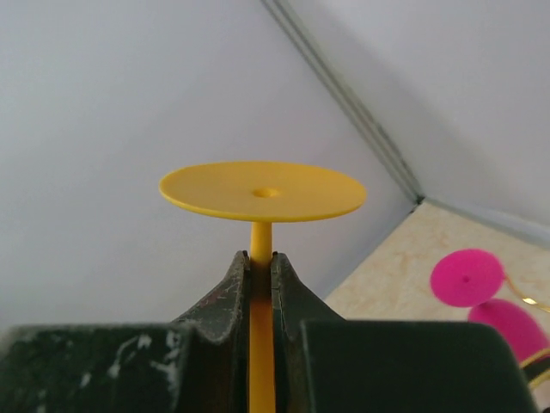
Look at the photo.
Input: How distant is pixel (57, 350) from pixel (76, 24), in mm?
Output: around 757 millimeters
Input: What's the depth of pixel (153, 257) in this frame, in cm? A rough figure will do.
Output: around 78 centimeters
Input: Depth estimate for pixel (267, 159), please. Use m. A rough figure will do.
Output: around 0.78 meters
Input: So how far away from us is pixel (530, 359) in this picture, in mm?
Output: around 266 millimeters
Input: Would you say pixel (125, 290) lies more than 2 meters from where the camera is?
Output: nope
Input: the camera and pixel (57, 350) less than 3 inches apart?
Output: yep
